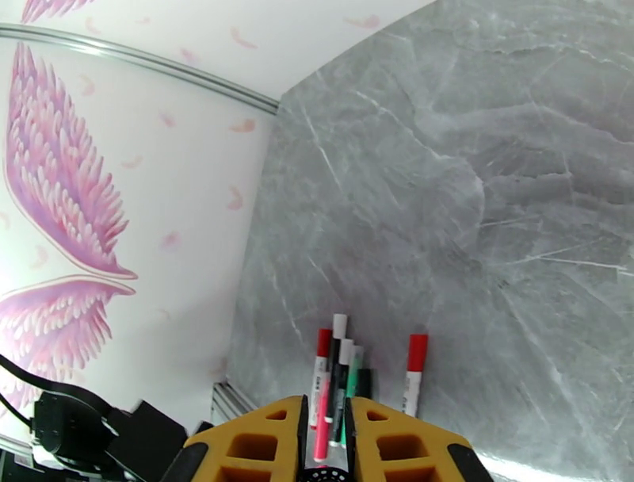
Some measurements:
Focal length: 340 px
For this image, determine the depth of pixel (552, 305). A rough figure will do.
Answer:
22 centimetres
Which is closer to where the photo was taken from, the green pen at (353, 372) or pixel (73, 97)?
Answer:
The green pen at (353, 372)
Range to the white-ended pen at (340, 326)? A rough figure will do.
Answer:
41 centimetres
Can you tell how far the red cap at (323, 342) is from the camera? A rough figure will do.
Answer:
43 centimetres
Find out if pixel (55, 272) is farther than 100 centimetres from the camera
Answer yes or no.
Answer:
No
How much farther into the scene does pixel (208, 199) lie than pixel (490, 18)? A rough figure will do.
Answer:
45 centimetres
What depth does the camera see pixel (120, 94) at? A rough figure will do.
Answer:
61 centimetres
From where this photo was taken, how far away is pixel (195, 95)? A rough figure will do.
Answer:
72 centimetres
